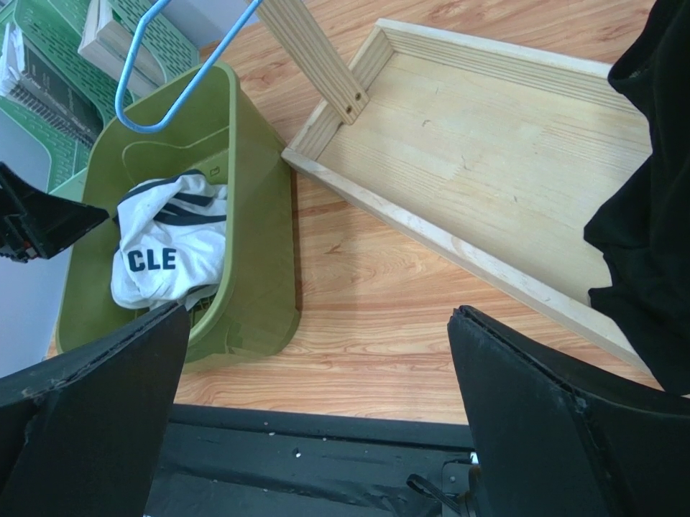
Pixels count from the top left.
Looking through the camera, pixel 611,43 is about 52.8 cm away.
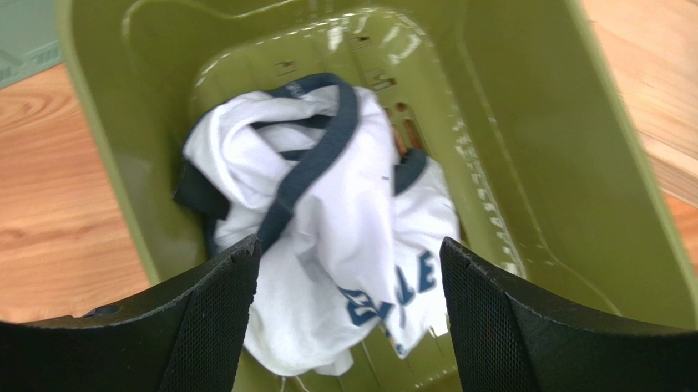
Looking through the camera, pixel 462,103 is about 34.4 cm away.
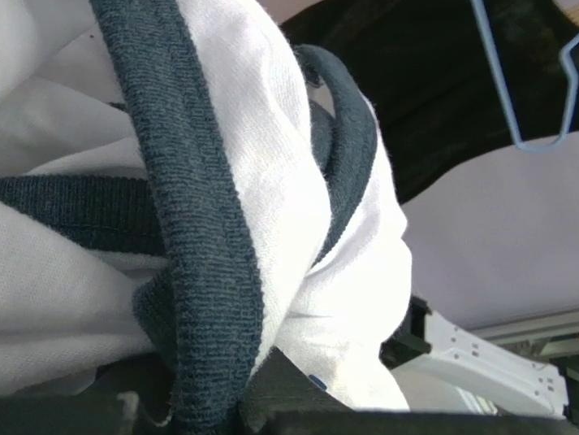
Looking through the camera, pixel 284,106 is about 9.5 cm away.
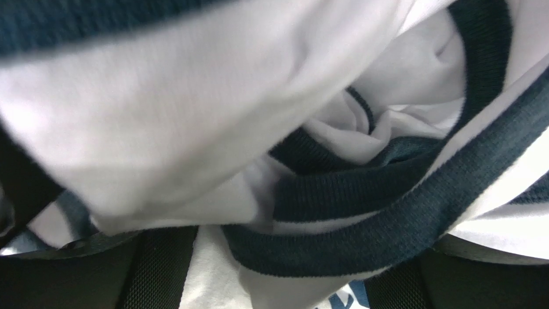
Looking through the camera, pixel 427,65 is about 9.9 cm away.
